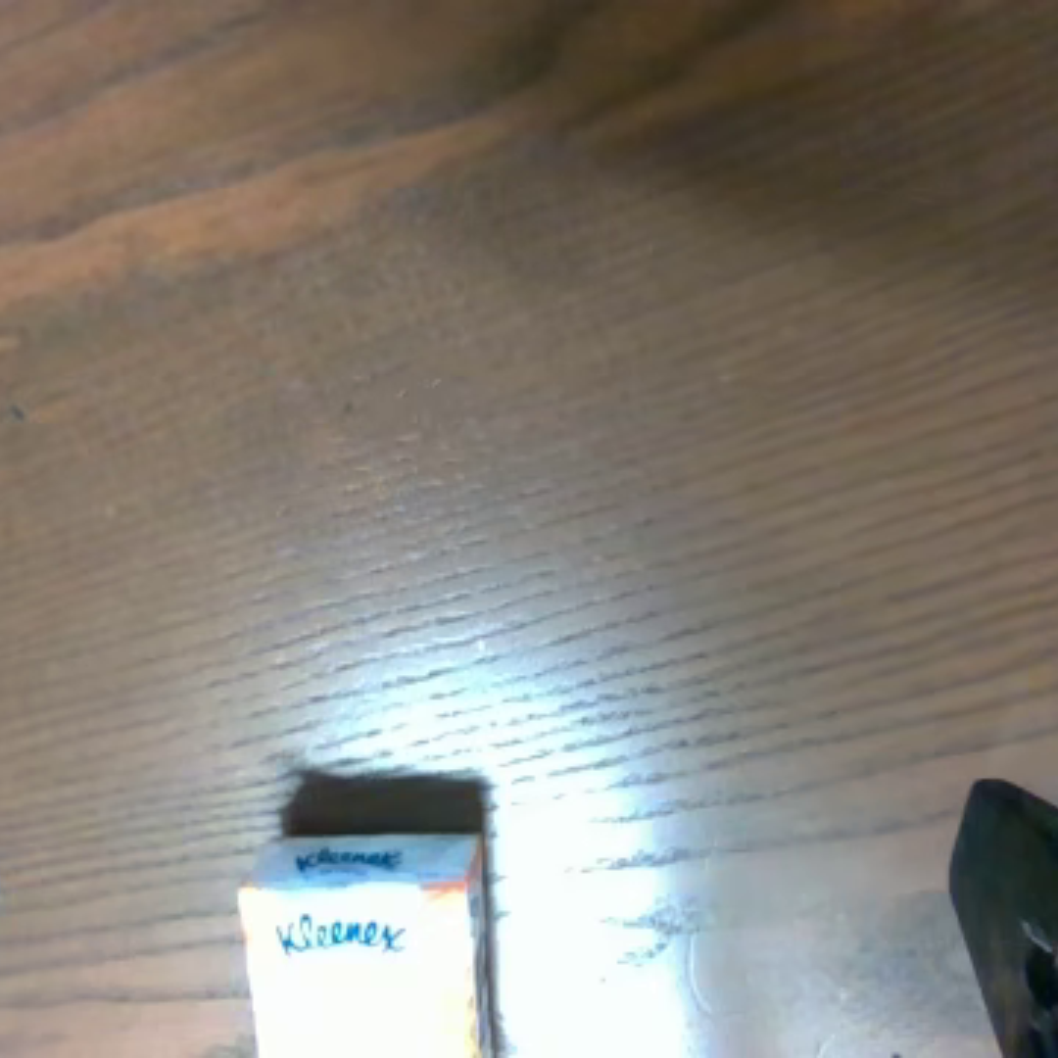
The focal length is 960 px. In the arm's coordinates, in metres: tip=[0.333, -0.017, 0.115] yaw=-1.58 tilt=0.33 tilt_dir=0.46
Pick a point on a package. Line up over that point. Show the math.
Package: at (362, 906)
Going straight down, the gripper lands at: (544, 608)
Gap right in the image ≈ -0.036 m
Gap up in the image ≈ -0.062 m
Image right, in the arm's axes = (cos(yaw), sin(yaw)) = (cos(-1.58), sin(-1.58)) = (-0.009, -1.000)
Image up, in the arm's axes = (-sin(yaw), cos(yaw)) = (1.000, -0.009)
Move = gap right · image right + gap up · image up = -0.036 · (-0.009, -1.000) + (-0.062) · (1.000, -0.009) = (-0.062, 0.037) m
Target = tip + move = (0.333, -0.017) + (-0.062, 0.037) = (0.271, 0.020) m
Distance to move = √((-0.062)² + 0.037²) = 0.072 m
Lined up before the move (within 0.02 m)? 0.072 ≥ 0.02, so no
